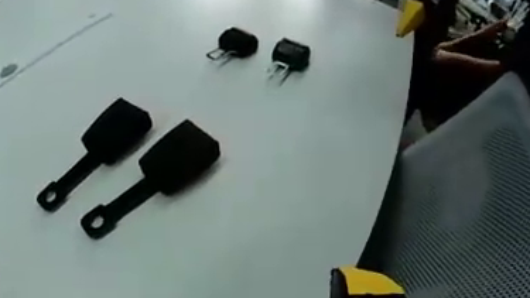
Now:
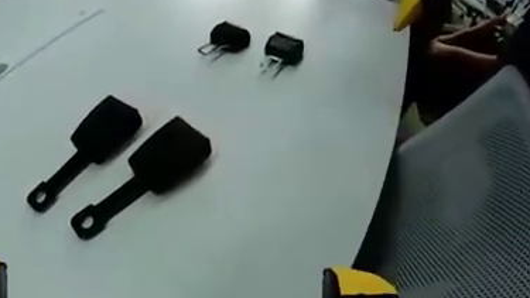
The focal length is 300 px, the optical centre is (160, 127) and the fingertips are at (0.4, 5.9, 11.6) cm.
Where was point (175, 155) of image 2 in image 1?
[185, 158]
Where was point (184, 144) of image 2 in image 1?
[193, 147]
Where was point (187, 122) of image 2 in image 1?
[196, 125]
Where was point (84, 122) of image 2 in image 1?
[94, 123]
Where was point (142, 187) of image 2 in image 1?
[151, 188]
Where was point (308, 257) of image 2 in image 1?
[313, 259]
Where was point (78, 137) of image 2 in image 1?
[88, 138]
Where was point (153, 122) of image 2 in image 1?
[163, 124]
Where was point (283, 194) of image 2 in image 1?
[289, 197]
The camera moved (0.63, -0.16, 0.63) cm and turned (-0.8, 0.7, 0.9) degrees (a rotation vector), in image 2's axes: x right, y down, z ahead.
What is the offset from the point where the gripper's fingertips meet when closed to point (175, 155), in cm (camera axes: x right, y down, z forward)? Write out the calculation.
Match in image 1: (185, 158)
Lens distortion: small
Corrected for the turn = (185, 158) rotated by (0.8, -0.7, -0.9) degrees = (182, 153)
Shift in x = 182 − 175 = 7 px, too small to triangulate
Depth by eye ≈ 27.8 cm
Right of the camera = (x − centre x) × depth ÷ focal length = (175 − 160) × 27.8 ÷ 300 = 1.4 cm
Down from the camera = (y − centre y) × depth ÷ focal length = (155 − 127) × 27.8 ÷ 300 = 2.6 cm
From the fingertips = (right, down, depth) − fingertips = (1.4, 2.6, 27.8) − (0.4, 5.9, 11.6) = (1.0, -3.3, 16.2) cm
Is that point where the fingertips would close? no
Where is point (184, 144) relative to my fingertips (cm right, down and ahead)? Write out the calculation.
Match in image 1: (193, 147)
Lens distortion: small
Corrected for the turn = (193, 147) rotated by (0.8, -0.7, -0.9) degrees = (190, 142)
Shift in x = 190 − 184 = 6 px, too small to triangulate
Depth by eye ≈ 28.3 cm
Right of the camera = (x − centre x) × depth ÷ focal length = (184 − 160) × 28.3 ÷ 300 = 2.3 cm
Down from the camera = (y − centre y) × depth ÷ focal length = (144 − 127) × 28.3 ÷ 300 = 1.6 cm
From the fingertips = (right, down, depth) − fingertips = (2.3, 1.6, 28.3) − (0.4, 5.9, 11.6) = (1.9, -4.3, 16.7) cm
Is that point where the fingertips would close? no
